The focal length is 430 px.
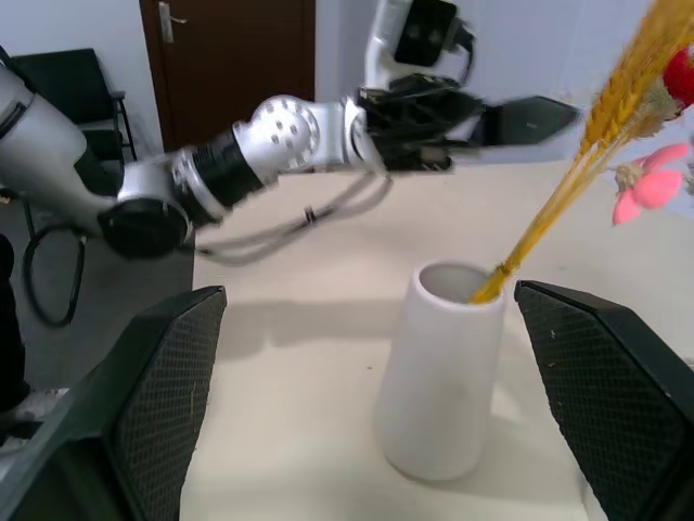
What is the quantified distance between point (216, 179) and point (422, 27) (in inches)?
7.02

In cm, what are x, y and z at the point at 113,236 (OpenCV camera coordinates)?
(-16.5, -1.7, 30.9)

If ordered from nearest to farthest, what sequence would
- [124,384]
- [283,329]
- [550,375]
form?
[124,384] → [550,375] → [283,329]

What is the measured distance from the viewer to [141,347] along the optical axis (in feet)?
0.22

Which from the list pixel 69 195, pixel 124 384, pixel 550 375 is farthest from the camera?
pixel 69 195

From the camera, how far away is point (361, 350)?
1.270ft

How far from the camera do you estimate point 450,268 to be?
0.27m

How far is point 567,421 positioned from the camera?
8.1 centimetres

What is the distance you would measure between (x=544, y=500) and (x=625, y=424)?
0.851ft

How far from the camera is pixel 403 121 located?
0.28 metres

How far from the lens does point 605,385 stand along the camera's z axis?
0.07 meters

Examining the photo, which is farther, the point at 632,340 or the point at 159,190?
the point at 159,190

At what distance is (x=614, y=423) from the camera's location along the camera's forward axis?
0.221 ft

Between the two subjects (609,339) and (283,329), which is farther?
(283,329)

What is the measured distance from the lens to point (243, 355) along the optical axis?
0.38 meters

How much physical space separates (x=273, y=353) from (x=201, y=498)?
0.440 feet

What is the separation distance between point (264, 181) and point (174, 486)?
0.28 m

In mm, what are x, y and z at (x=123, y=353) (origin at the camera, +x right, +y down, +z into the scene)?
(-34, 15, 66)

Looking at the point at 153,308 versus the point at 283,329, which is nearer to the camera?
the point at 153,308

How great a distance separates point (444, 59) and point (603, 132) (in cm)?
13.8

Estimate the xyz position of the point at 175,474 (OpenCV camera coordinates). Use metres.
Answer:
(-0.028, 0.036, 0.071)

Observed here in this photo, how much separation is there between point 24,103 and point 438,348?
0.30 meters

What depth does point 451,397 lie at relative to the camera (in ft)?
0.82
